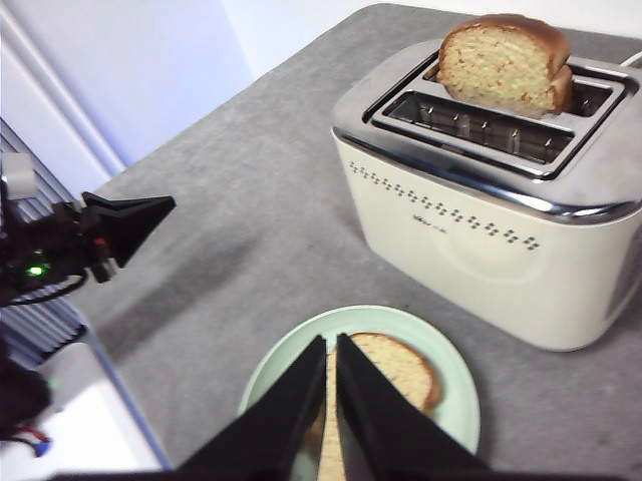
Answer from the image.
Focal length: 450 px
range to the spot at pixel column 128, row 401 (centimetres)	48
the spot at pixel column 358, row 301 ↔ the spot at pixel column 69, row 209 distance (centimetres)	29
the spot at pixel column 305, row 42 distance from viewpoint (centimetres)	96
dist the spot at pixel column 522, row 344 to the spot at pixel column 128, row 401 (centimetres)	40
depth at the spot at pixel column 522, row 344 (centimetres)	40
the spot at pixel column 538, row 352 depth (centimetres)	39
